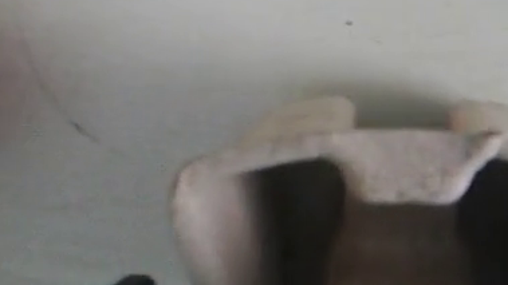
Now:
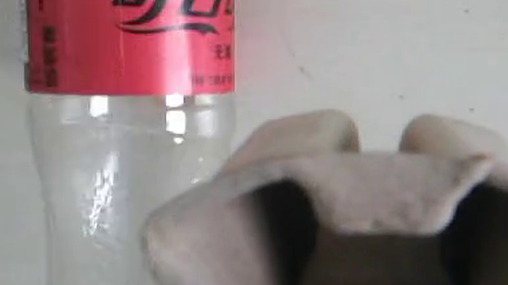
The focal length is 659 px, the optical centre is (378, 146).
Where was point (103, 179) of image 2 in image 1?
out of view
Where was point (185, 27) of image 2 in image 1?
out of view
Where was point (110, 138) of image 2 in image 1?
out of view
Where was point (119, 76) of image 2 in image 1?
out of view
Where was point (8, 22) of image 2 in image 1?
out of view
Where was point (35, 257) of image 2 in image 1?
out of view
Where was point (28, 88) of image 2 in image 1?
out of view
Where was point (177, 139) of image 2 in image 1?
out of view
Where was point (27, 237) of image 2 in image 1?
out of view
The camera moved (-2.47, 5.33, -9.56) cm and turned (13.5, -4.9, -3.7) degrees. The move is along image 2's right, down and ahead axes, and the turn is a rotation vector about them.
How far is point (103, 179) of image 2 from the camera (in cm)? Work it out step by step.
Match in image 1: out of view, so can't triangulate
Depth ≈ 25.5 cm
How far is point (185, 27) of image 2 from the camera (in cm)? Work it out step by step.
Match in image 1: out of view, so can't triangulate
Depth ≈ 19.1 cm
